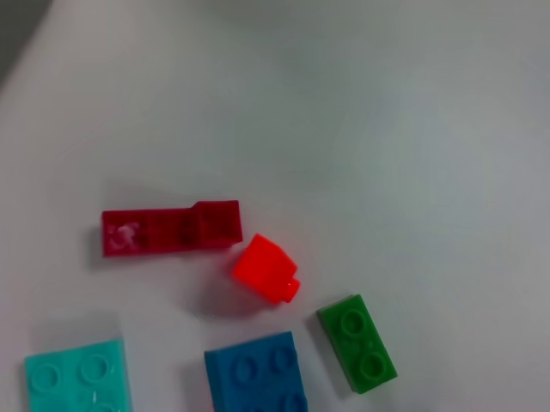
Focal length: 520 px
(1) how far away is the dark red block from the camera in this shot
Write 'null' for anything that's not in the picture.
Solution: Approx. 18.8 cm
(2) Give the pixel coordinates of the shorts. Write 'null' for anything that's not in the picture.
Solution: null
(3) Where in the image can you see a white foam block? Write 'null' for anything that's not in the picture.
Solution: null
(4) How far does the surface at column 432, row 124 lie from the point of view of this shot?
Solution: Approx. 21.3 cm
